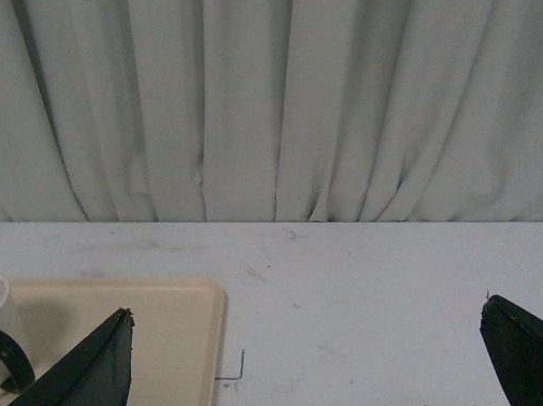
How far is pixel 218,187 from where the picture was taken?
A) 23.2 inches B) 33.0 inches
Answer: A)
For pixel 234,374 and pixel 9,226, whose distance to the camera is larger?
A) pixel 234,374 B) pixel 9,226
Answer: B)
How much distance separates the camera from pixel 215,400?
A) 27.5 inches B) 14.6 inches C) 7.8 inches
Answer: B)
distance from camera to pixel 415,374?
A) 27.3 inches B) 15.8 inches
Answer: B)
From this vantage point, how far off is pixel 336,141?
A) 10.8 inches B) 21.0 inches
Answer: B)
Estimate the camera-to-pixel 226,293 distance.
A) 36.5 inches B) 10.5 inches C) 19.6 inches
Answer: C)
